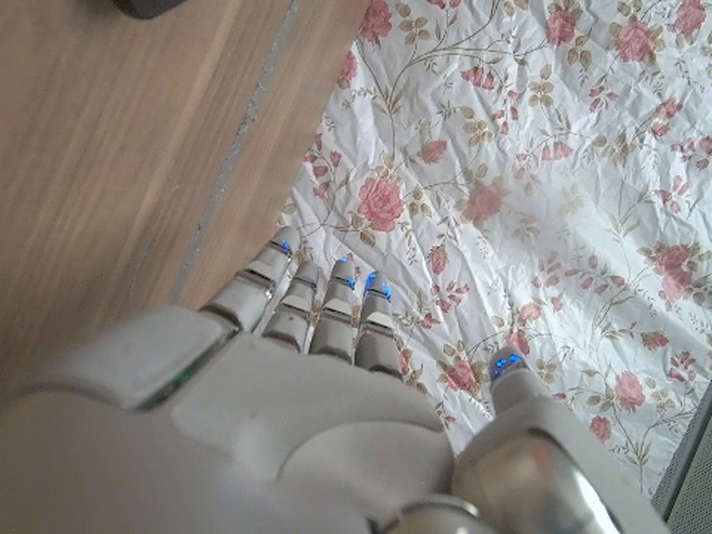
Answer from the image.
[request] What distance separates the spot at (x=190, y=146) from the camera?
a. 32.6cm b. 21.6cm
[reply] b
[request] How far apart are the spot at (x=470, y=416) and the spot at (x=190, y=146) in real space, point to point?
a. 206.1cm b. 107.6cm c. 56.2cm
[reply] c
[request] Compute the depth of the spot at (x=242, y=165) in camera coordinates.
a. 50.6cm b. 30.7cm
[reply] b
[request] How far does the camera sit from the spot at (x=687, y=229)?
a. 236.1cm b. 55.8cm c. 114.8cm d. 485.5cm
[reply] b
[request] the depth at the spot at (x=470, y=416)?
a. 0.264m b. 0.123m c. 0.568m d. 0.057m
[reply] c
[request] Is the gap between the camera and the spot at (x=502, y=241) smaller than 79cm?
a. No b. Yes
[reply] b
